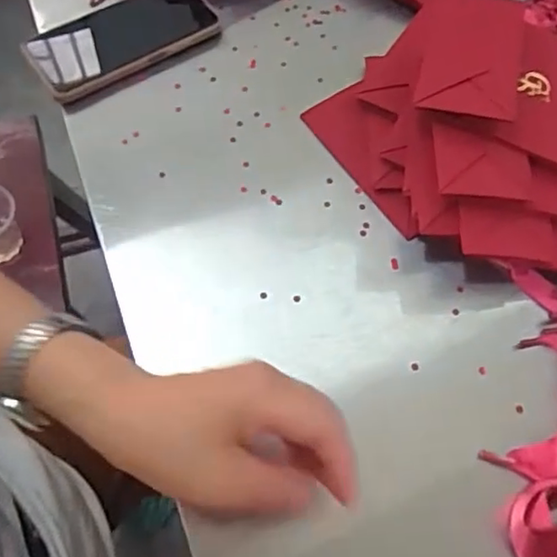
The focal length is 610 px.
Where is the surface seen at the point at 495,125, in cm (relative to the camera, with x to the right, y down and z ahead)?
(15.3, -10.9, 41.9)

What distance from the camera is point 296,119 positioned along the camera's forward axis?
0.506 m

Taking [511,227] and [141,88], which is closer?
[511,227]

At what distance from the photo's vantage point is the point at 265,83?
520mm

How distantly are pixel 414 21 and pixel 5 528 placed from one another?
19.60 inches

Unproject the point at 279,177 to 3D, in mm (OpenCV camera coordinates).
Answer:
(1, -82, 483)

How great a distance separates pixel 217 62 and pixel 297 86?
0.245 ft

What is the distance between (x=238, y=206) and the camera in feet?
1.554

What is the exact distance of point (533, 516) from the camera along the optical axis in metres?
0.386

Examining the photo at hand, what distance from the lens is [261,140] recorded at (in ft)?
1.627

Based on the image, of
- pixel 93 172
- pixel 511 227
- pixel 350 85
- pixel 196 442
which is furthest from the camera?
pixel 350 85

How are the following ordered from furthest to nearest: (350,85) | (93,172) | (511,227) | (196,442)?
1. (350,85)
2. (93,172)
3. (511,227)
4. (196,442)

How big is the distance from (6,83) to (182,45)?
1.101 m

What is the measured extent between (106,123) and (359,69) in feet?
0.739

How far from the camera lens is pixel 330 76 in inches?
20.74

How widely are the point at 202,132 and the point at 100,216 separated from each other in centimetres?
10.8

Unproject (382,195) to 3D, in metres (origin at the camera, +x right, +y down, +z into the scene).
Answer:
(0.081, -0.066, 0.476)

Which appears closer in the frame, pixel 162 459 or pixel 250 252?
pixel 162 459

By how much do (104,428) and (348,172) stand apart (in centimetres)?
27.4

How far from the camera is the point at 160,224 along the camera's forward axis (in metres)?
0.465

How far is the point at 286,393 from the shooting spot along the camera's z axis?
12.52 inches

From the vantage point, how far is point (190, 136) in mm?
492

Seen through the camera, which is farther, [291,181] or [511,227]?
[291,181]
